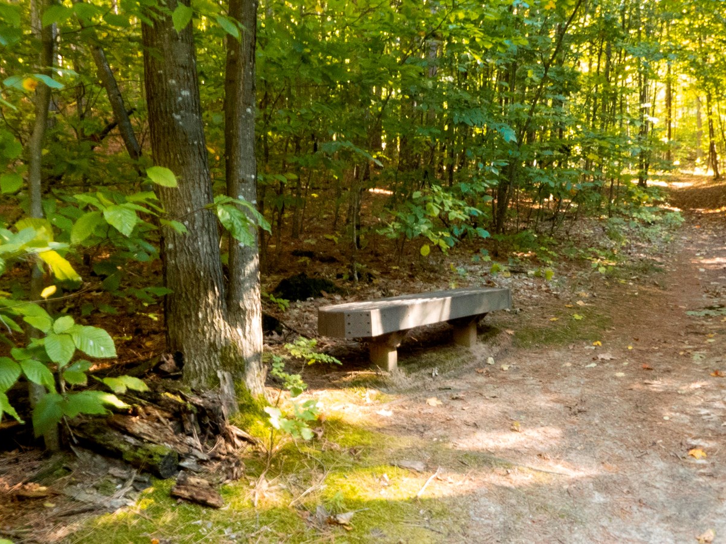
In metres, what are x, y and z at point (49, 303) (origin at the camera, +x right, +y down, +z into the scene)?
(-1.69, 0.17, 3.08)

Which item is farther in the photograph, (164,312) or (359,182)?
(359,182)

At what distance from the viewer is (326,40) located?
6.35 m

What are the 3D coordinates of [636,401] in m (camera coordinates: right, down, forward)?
(2.35, 1.11, 4.72)

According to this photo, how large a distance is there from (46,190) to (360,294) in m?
4.11

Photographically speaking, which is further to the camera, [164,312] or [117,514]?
[164,312]

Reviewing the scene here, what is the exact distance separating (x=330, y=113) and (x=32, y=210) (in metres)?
3.57

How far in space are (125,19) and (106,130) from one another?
2.20 metres

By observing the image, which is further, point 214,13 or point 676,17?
point 676,17

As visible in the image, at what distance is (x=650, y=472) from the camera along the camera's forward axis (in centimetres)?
361

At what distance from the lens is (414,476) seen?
3524mm

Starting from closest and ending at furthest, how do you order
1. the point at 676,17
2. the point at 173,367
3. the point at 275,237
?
the point at 173,367 < the point at 275,237 < the point at 676,17

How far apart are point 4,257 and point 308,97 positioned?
524 cm

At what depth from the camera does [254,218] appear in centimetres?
413

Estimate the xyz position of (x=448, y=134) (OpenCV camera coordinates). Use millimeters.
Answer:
(1205, -1933, 7803)

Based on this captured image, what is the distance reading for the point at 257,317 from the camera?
4.00 m

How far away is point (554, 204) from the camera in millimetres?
12987

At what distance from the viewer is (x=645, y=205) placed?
14473 millimetres

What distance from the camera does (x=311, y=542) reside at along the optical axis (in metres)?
2.82

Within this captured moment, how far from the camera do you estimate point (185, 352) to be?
368 centimetres

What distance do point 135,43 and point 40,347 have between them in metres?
2.87

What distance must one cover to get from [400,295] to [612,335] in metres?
2.68

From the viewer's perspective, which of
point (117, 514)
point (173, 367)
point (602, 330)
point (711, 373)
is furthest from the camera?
point (602, 330)
